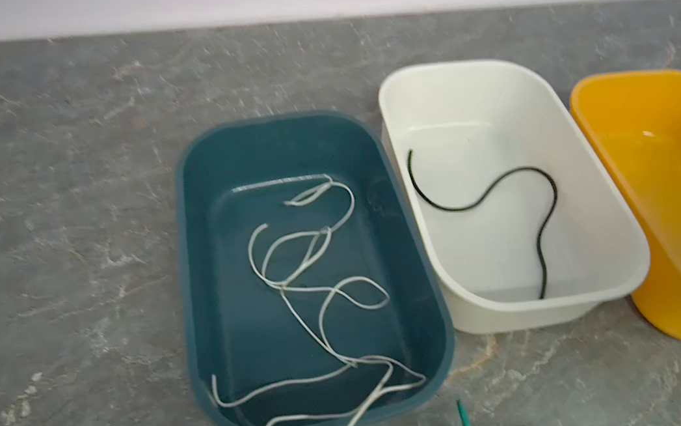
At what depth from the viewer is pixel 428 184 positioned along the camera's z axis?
430mm

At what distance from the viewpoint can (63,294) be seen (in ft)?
1.120

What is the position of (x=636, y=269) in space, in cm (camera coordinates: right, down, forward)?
(20.7, 3.8, 31.3)

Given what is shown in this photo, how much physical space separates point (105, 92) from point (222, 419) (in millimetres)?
395

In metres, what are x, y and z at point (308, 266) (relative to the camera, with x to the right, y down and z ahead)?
(-0.027, 0.043, 0.366)

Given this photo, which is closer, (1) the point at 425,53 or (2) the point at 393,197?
(2) the point at 393,197

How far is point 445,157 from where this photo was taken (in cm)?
45.5

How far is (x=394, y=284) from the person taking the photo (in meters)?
0.350

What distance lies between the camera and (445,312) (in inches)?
10.98

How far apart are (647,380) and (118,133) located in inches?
20.20

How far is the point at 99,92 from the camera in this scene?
0.489m

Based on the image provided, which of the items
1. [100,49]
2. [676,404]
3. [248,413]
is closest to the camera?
[248,413]

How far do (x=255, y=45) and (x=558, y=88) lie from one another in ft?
1.185

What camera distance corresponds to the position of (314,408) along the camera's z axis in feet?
0.975

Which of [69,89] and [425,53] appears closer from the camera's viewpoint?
[69,89]

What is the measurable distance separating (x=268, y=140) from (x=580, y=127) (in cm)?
27.1

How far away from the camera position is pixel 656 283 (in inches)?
13.15

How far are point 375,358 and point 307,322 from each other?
59 mm

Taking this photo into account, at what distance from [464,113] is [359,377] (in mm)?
284

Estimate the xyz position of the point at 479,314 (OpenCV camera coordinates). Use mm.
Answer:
(95, 66, 299)

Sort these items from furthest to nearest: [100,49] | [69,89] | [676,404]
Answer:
[100,49], [69,89], [676,404]

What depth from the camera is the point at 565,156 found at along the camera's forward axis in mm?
401

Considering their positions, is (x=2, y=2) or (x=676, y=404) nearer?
(x=676, y=404)
